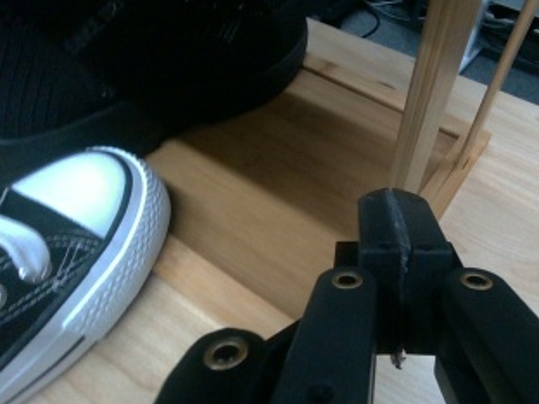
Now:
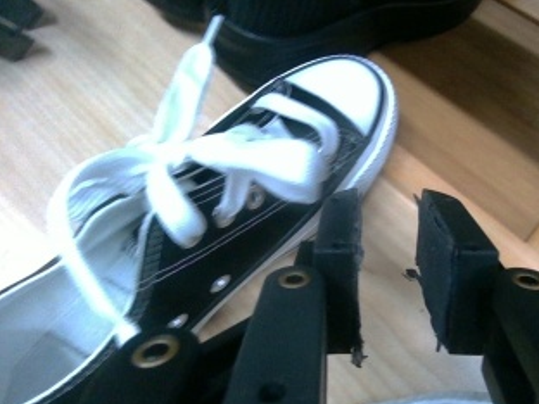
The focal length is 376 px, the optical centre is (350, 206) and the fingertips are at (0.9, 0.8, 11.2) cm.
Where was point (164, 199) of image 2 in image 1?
out of view
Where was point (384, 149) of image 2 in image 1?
[137, 250]
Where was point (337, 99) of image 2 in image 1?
[62, 202]
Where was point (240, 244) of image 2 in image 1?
out of view
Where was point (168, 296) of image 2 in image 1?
out of view
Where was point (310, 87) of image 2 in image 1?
[32, 192]
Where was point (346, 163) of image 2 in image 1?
[71, 276]
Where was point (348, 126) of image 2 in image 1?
[72, 232]
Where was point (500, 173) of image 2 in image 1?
[300, 251]
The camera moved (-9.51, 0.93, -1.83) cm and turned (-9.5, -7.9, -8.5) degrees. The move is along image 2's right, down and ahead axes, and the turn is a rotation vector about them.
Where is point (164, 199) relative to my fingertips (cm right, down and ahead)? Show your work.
Same point in image 1: out of view, so can't triangulate
Depth ≈ 12.6 cm
Right of the camera = (x - centre x) × depth / focal length = (164 - 350) × 12.6 / 376 = -6.2 cm
Down from the camera = (y - centre y) × depth / focal length = (199 - 206) × 12.6 / 376 = -0.2 cm
From the fingertips = (right, down, depth) - fingertips = (-6.2, -0.2, 12.6) - (0.9, 0.8, 11.2) = (-7.1, -1.0, 1.4) cm
Would the fingertips close on that exact spot? no
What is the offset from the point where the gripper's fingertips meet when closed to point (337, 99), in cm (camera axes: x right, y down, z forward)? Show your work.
Same point in image 1: (62, 202)
Lens distortion: small
Corrected for the turn = (62, 202) rotated by (9.5, 7.9, 8.5) degrees = (139, 106)
Disparity in x = 139 - 337 = -198 px
Pixels from centre = 139 - 350 = -211 px
Depth = (focal length × move right - pixels from centre × move ahead) / disparity = (376 × (-9.51) - (-211) × (-1.83)) / (-198) = (-3575.76 - 386.13) / (-198) = -3961.89 / (-198) = 20.0 cm
Right of the camera = (x - centre x) × depth / focal length = (337 - 350) × 20.0 / 376 = -0.7 cm
Down from the camera = (y - centre y) × depth / focal length = (99 - 206) × 20.0 / 376 = -5.7 cm
From the fingertips = (right, down, depth) - fingertips = (-0.7, -5.7, 20.0) - (0.9, 0.8, 11.2) = (-1.6, -6.5, 8.8) cm
Would the fingertips close on that exact spot? no
